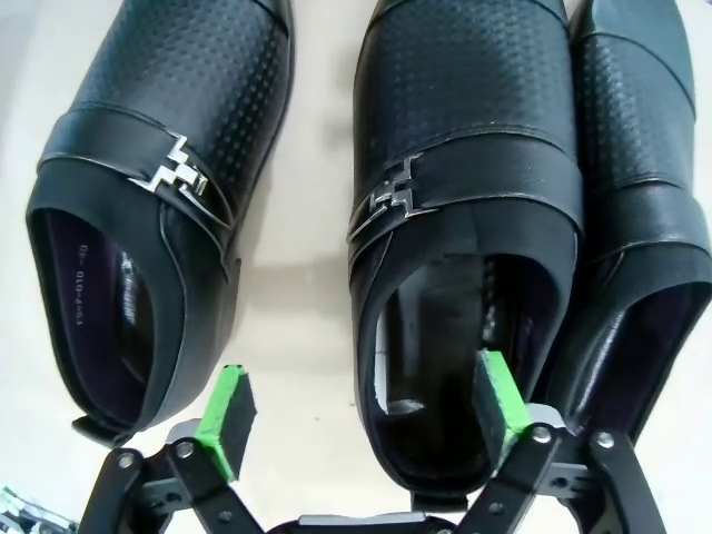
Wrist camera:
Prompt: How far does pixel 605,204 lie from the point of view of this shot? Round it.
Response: Around 12 cm

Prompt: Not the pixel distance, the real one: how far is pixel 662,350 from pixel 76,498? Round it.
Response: Around 53 cm

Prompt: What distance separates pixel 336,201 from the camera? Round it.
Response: Around 20 cm

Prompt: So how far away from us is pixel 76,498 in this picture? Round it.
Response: Around 32 cm

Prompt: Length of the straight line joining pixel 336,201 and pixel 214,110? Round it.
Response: Around 8 cm

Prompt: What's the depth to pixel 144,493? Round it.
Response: Around 8 cm

